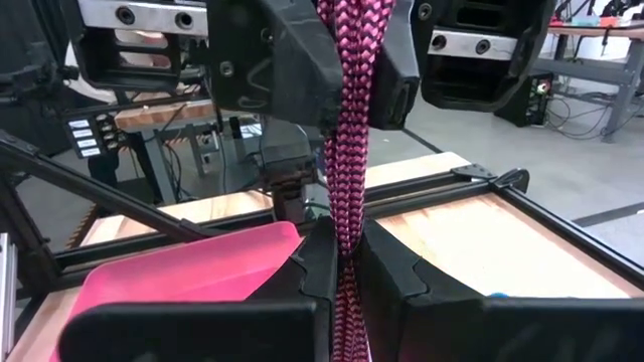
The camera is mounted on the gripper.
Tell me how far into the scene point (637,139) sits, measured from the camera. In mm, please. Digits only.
2531
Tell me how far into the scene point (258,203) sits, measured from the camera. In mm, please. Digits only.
612
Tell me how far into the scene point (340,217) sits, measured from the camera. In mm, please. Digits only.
92
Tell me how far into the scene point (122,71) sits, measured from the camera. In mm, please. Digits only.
134
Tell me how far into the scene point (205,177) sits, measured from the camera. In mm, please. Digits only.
2440
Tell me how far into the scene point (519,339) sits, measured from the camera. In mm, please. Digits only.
37
